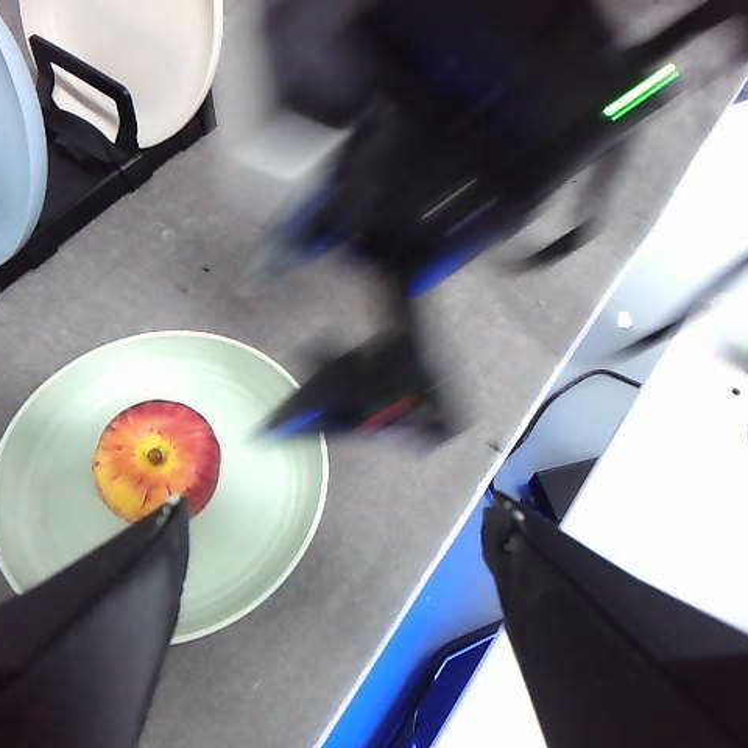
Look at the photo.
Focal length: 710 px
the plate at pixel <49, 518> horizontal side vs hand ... left
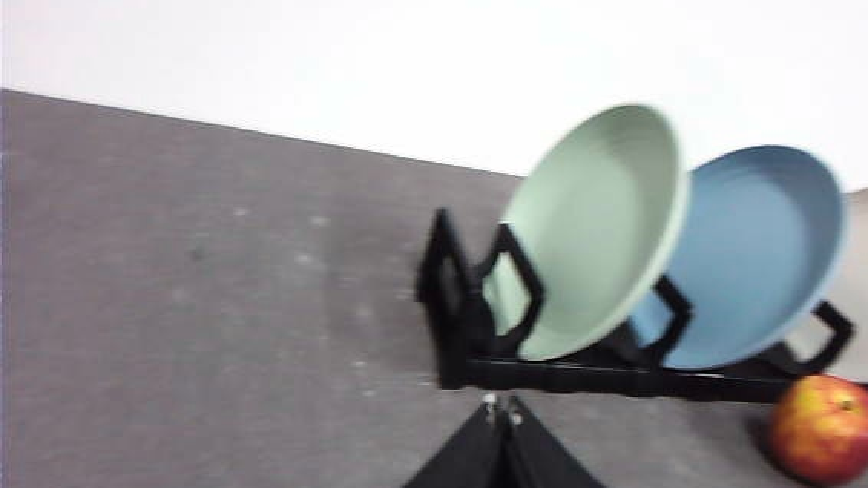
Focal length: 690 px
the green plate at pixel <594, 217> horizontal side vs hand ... right
